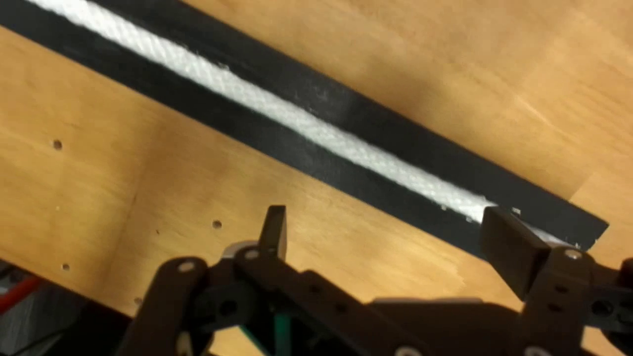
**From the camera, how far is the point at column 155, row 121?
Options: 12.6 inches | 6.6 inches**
12.6 inches

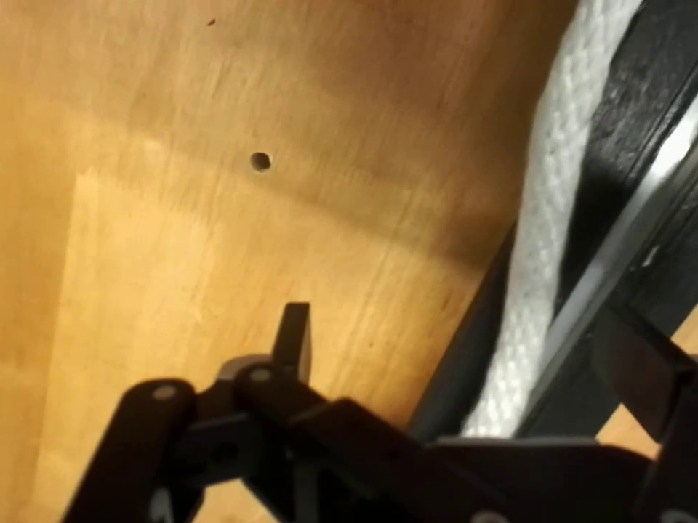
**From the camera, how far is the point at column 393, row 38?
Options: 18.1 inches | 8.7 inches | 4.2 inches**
8.7 inches

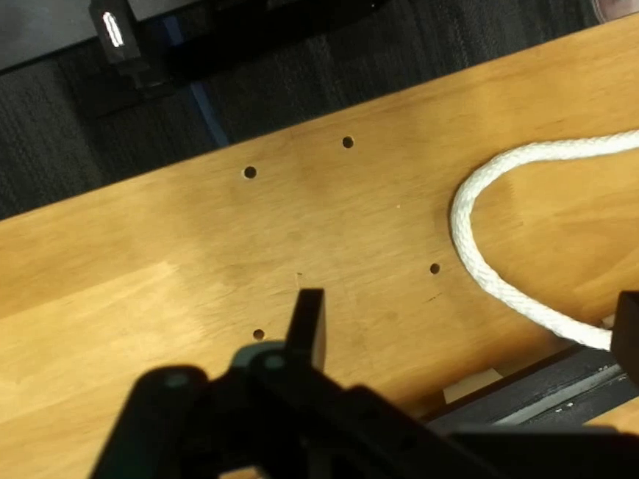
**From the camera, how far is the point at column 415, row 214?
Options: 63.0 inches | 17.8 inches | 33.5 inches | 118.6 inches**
17.8 inches

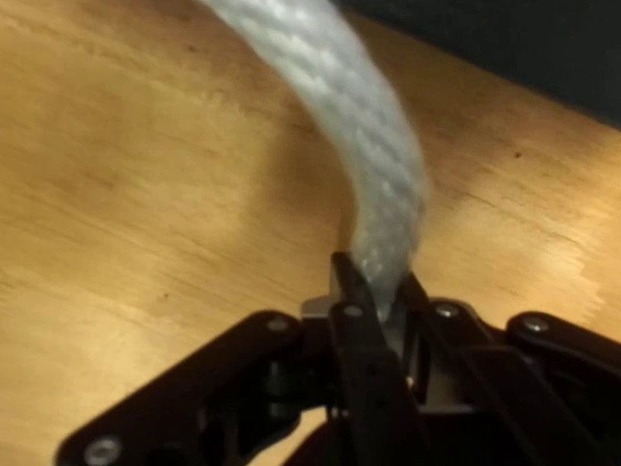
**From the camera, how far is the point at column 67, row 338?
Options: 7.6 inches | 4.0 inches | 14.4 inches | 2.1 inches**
7.6 inches

